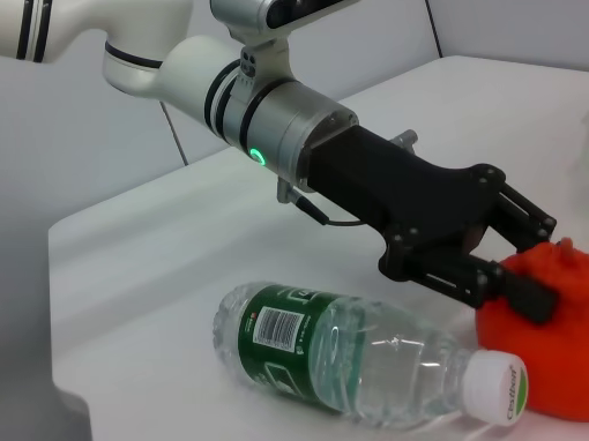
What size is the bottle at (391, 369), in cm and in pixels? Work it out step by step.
True size ≈ 17.9 cm
Edge pixels: (218, 309), (521, 414)
Size in the image = √((521 − 218)² + (414 − 309)²) = 321 px
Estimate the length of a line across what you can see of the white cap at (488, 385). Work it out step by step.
True size ≈ 2.9 cm
Edge pixels: (462, 380), (526, 393)
Size in the image = √((526 − 462)² + (393 − 380)²) = 65 px
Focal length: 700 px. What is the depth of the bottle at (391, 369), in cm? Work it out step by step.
Depth = focal length × true size ÷ size in the image = 700 × 17.9 ÷ 321 = 39.0 cm
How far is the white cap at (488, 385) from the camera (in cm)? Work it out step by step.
Depth = focal length × true size ÷ size in the image = 700 × 2.9 ÷ 65 = 31.2 cm
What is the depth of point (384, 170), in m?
0.398
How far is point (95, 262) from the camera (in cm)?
72.9
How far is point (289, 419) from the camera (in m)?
0.404
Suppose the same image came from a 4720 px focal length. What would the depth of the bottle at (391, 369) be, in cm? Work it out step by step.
Depth = focal length × true size ÷ size in the image = 4720 × 17.9 ÷ 321 = 263.2 cm
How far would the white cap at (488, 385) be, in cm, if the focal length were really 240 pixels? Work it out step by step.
Depth = focal length × true size ÷ size in the image = 240 × 2.9 ÷ 65 = 10.7 cm
